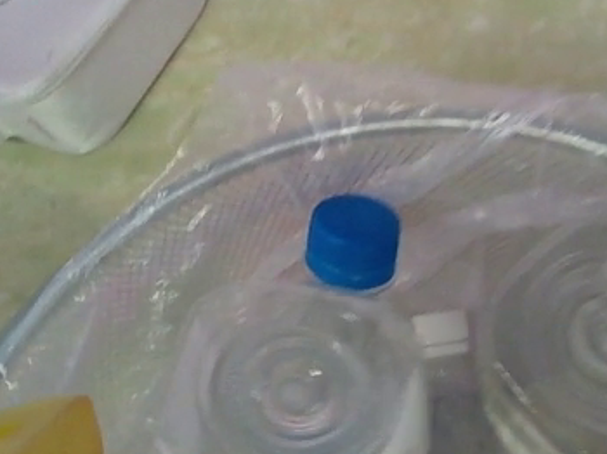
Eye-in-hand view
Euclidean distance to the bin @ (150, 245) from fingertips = 133 mm
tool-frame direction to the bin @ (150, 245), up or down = down
